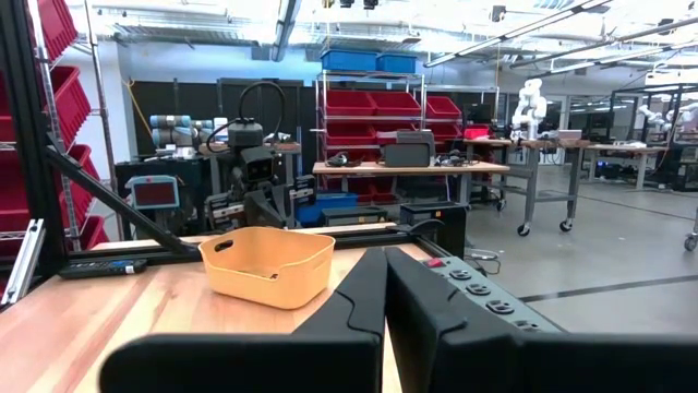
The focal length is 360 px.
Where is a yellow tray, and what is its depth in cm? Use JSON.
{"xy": [267, 265], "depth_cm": 65.0}
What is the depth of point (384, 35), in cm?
487.5
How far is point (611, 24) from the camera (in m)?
4.747
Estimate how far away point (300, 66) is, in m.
5.158
